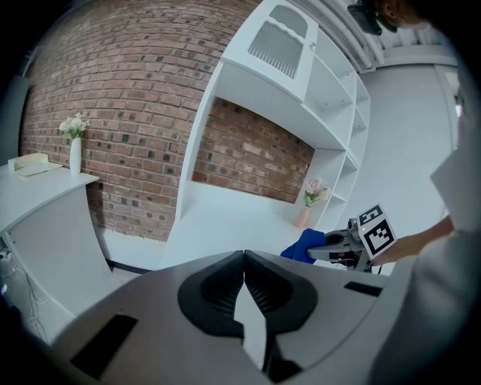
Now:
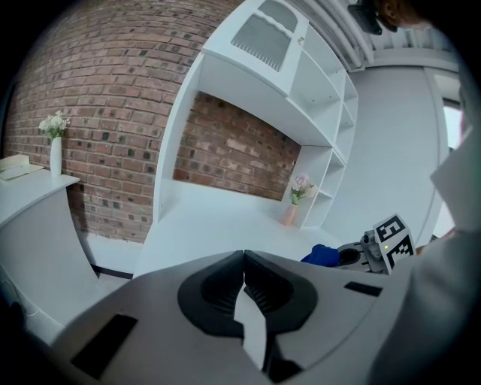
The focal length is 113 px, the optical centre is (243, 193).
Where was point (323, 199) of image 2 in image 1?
[336, 202]
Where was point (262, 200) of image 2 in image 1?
[276, 202]
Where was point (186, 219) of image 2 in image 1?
[205, 218]
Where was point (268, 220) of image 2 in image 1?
[282, 222]
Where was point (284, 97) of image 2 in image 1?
[299, 103]
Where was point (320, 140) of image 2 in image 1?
[333, 143]
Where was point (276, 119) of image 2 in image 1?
[291, 124]
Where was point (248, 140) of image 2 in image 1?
[263, 143]
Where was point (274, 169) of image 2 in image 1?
[288, 172]
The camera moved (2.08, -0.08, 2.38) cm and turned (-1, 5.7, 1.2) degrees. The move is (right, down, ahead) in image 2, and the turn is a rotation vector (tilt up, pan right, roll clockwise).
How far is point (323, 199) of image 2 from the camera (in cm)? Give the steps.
Same point in image 1: (336, 202)
Lens distortion: too large to triangulate
Depth ~ 74.2 cm
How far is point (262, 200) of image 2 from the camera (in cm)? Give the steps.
Same point in image 1: (276, 202)
Lens distortion: small
With the camera's turn undone = (276, 202) rotated by (1, -5.7, -1.2) degrees = (264, 199)
Shift in x = 264 - 262 = 2 px, too small to triangulate
Depth ~ 71.9 cm
